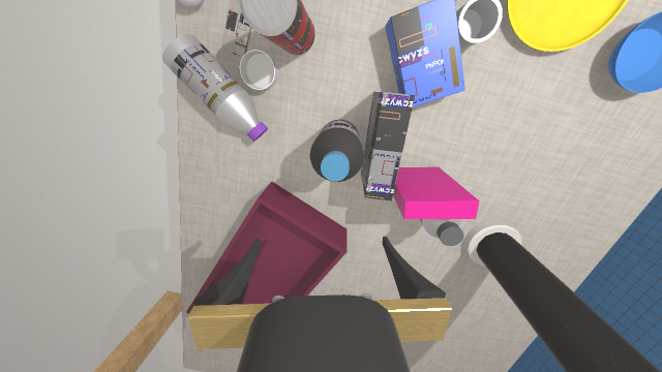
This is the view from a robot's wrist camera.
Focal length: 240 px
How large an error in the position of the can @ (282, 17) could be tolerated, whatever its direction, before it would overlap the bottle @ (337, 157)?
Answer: 0.102 m.
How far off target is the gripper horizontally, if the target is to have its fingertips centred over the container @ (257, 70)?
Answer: 0.164 m.
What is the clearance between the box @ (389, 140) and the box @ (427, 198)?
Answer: 0.007 m.
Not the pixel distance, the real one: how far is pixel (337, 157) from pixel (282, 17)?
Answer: 0.137 m.
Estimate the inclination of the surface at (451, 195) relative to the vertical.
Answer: 0°.
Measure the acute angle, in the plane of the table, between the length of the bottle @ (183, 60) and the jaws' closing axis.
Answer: 49°.
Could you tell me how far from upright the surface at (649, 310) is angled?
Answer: 0°.
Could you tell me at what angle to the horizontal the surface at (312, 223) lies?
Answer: 89°.
